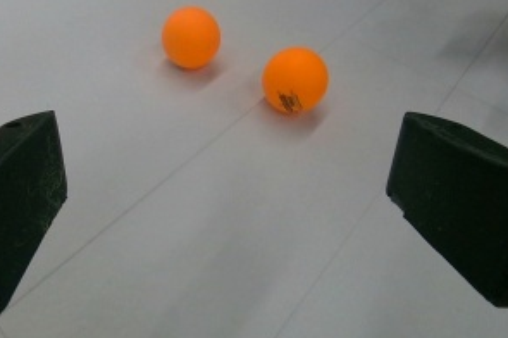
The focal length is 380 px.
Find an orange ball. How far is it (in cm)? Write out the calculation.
Location: (192, 33)
Edges: (191, 7), (191, 68)
Span in the image = 68 - 7 = 61 px
Actual span ≈ 3.8 cm
Distance = focal length · actual span / span in the image = 380 · 3.8 / 61 = 23.7 cm
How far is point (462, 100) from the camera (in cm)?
26.4
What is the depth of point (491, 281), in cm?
6.9
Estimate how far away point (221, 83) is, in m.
0.258
